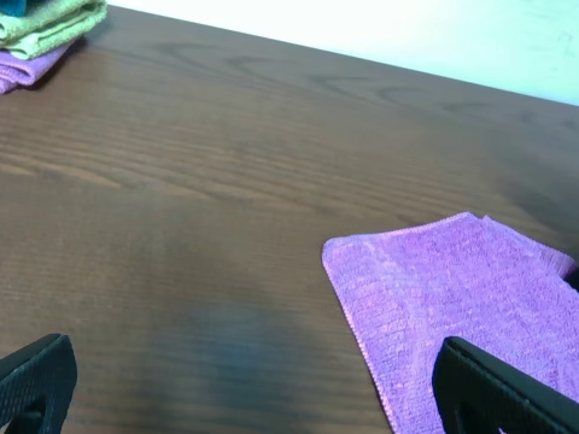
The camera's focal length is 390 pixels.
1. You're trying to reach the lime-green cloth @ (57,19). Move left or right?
Left.
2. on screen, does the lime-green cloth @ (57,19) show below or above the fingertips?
Above.
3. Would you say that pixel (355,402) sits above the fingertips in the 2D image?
No.
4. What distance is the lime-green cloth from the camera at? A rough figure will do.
About 39 centimetres.
